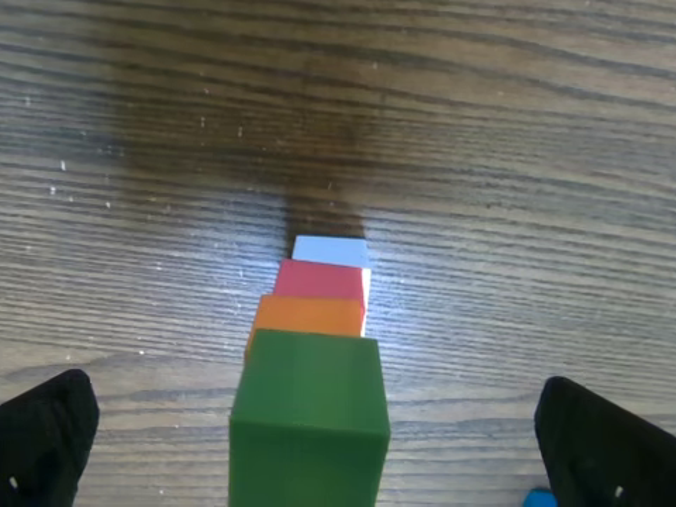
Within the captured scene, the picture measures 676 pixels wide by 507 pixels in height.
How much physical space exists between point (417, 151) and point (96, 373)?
0.534 ft

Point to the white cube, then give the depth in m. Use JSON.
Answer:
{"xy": [330, 251], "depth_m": 0.162}

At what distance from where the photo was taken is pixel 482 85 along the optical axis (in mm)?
151

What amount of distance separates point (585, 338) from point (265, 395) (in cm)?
15.6

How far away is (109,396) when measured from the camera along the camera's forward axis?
19.9cm

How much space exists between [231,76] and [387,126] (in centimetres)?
5.4

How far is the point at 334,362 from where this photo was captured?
0.293 ft

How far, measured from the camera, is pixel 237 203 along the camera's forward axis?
0.544 ft

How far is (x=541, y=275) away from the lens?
0.177m

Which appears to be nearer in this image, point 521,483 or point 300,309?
point 300,309

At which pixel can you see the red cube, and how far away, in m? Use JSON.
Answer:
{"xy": [323, 279], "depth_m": 0.133}

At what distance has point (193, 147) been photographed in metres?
0.158

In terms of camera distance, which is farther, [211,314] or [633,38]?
[211,314]

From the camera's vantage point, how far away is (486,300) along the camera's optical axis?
181mm

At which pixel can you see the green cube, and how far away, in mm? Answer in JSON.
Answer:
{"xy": [310, 416], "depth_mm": 76}

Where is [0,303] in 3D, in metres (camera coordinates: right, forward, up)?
(-0.139, 0.181, -0.021)

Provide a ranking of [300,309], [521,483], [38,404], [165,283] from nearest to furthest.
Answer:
[38,404], [300,309], [165,283], [521,483]

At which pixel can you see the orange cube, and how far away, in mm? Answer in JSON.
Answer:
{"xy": [310, 316], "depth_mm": 114}

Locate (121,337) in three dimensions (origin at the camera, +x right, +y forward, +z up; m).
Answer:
(-0.091, 0.187, -0.035)

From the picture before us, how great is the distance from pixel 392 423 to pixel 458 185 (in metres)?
0.109

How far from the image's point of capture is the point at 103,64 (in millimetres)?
147
